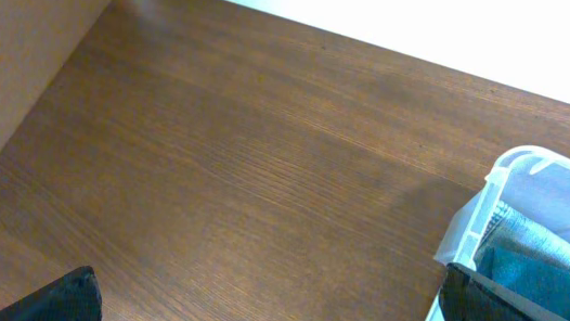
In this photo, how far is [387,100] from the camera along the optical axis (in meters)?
0.452

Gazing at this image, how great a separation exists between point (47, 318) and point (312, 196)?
355 millimetres

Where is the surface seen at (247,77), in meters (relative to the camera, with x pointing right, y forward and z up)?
(-0.052, 0.482, 0.114)

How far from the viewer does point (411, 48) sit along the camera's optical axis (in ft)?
1.517

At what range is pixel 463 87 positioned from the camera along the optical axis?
0.450m

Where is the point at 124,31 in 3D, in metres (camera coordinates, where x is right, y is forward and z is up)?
(-0.248, 0.531, 0.198)

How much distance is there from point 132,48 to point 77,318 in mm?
514

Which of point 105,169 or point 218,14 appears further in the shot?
point 218,14

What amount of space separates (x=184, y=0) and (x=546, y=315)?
0.588 m

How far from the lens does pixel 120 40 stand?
1.726ft

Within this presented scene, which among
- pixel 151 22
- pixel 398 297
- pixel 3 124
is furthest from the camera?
pixel 151 22

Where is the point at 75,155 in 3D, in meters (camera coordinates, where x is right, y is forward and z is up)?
(-0.283, 0.463, 0.007)

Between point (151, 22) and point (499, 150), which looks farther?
point (151, 22)

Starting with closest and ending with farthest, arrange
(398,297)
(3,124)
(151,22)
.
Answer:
(398,297), (3,124), (151,22)

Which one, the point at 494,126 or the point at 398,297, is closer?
the point at 398,297

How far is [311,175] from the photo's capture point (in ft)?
1.398

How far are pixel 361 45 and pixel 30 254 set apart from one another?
505mm

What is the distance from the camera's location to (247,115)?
1.515ft

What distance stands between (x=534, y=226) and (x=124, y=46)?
56.7cm

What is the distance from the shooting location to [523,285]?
32.7 cm

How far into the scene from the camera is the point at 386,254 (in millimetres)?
387

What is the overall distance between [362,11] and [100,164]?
392mm

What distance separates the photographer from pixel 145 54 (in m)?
0.512
